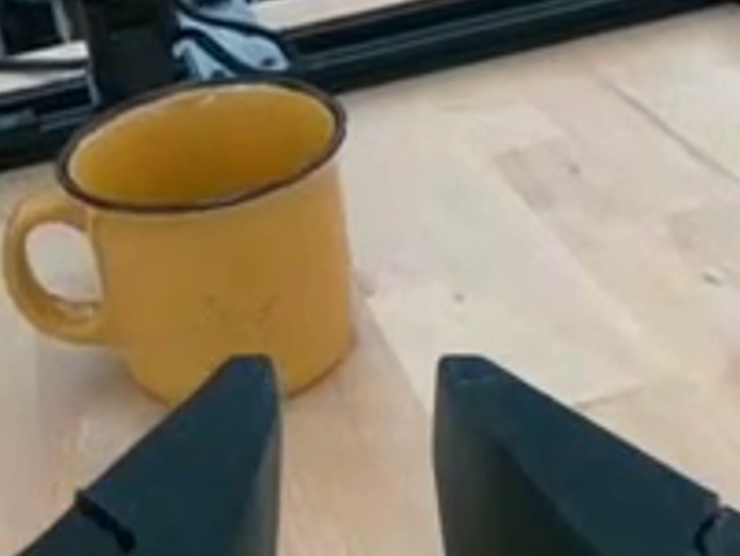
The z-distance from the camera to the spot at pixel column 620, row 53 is 69.9 centimeters.
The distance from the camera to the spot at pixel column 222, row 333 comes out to 43.4 centimeters.
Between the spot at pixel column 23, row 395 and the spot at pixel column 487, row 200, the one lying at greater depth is the spot at pixel column 487, row 200.
